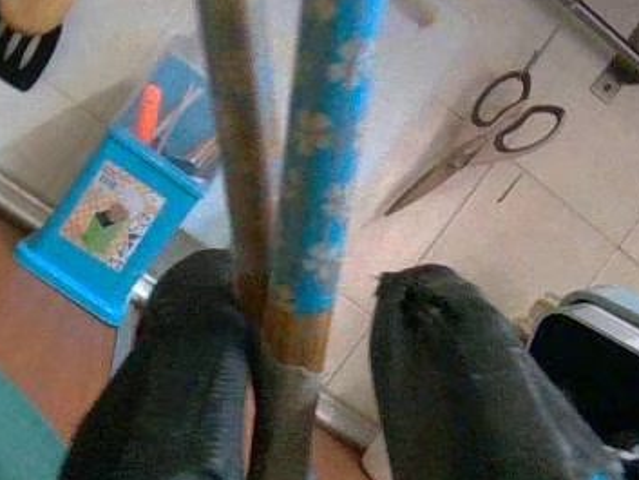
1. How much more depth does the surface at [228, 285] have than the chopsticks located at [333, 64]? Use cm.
That's about 2.2 centimeters.
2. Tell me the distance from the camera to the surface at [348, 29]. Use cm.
6.4 centimeters from the camera.
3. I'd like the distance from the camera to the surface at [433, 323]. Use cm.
Roughly 8.2 centimeters from the viewpoint.
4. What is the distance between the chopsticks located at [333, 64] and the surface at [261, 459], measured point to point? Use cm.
Estimated: 4.7 centimeters.
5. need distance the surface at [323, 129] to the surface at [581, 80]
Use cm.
About 80.2 centimeters, straight-line.
